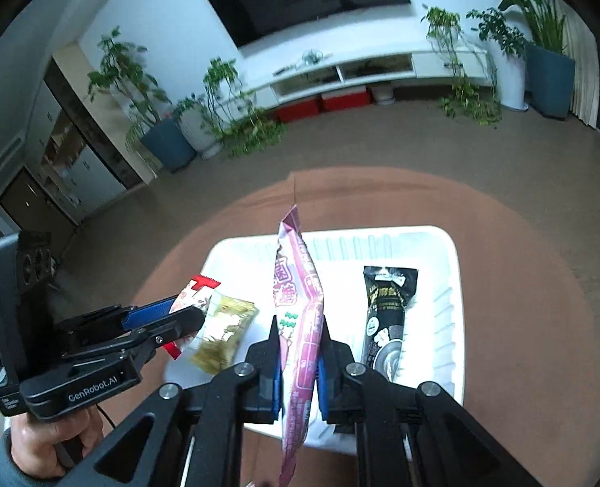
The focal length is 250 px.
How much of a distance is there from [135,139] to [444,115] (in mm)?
3022

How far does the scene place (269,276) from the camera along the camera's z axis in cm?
28.2

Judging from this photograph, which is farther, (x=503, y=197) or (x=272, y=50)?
(x=272, y=50)

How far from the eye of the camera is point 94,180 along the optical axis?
2.64 m

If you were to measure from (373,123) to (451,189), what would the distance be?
57.70 inches

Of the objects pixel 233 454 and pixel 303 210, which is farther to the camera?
pixel 303 210

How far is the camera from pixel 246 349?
228 millimetres

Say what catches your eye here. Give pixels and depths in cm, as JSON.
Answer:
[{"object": "pink packet", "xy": [301, 299], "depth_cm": 9.6}]

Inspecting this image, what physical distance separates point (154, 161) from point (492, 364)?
330.4cm

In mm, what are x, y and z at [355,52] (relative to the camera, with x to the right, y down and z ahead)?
(413, -1448, 1415)

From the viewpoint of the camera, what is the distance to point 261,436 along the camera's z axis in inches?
6.68

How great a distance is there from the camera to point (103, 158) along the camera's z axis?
2359 millimetres

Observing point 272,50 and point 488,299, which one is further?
point 272,50

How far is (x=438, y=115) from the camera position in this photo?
133.6 centimetres

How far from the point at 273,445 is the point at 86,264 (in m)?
3.31

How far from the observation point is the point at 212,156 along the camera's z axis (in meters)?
2.22

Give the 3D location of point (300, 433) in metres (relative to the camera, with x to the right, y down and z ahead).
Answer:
(0.000, 0.067, 0.069)

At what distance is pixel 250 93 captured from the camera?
5.446 ft
